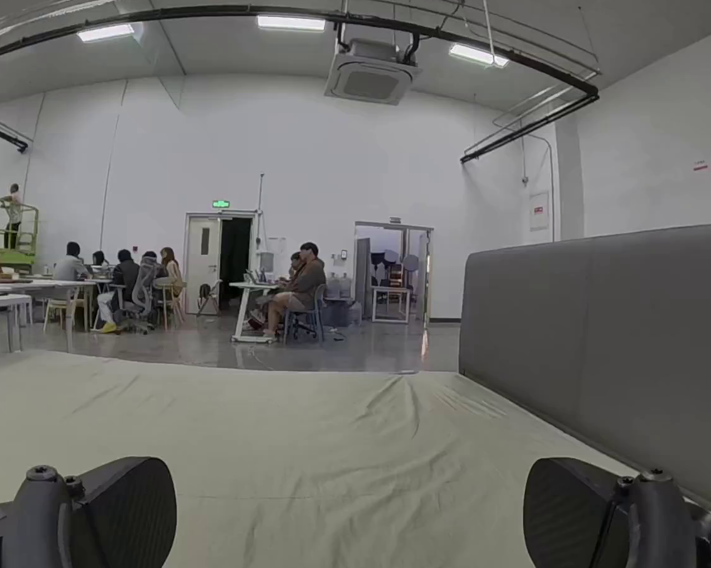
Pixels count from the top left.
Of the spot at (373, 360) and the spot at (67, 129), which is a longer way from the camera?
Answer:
the spot at (67, 129)
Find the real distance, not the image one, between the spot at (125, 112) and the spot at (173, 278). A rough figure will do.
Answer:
439 cm
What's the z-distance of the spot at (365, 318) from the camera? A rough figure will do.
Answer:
736 cm
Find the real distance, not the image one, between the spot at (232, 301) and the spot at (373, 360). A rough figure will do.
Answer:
439 cm
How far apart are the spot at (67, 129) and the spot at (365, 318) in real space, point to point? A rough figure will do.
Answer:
809 cm
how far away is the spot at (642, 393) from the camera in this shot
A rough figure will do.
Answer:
55 cm
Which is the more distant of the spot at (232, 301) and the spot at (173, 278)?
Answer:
the spot at (232, 301)
